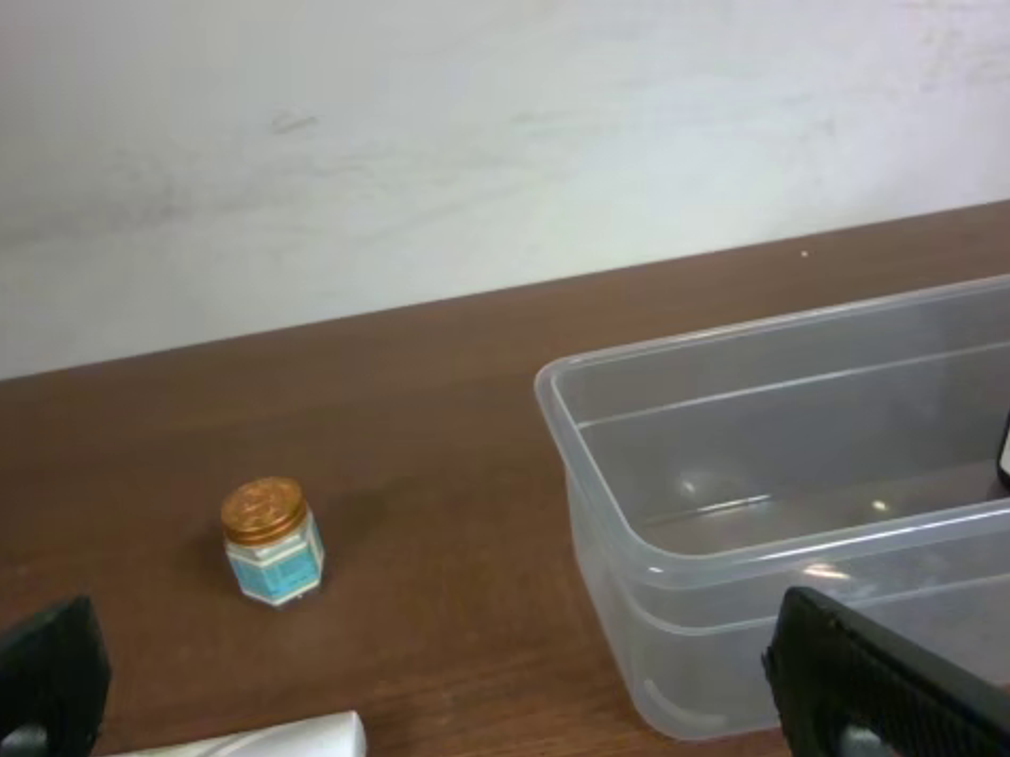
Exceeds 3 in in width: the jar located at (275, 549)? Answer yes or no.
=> No.
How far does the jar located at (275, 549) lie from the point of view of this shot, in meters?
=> 0.32
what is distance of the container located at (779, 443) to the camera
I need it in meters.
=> 0.33
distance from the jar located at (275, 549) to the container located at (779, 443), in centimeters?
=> 24
